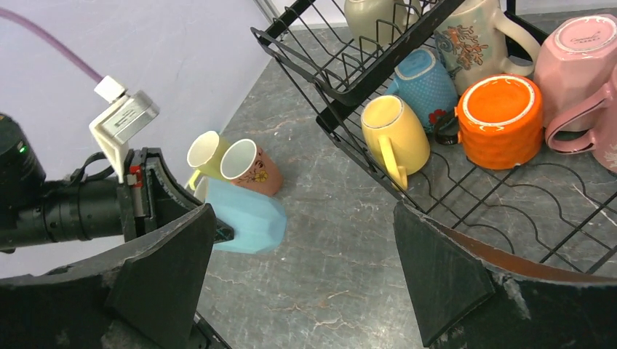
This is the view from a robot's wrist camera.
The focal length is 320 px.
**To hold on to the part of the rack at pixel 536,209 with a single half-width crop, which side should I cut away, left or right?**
left

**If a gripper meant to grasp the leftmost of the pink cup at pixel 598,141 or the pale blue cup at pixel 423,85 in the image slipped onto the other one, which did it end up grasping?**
the pink cup

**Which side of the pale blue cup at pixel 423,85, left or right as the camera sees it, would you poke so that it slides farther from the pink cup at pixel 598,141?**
right

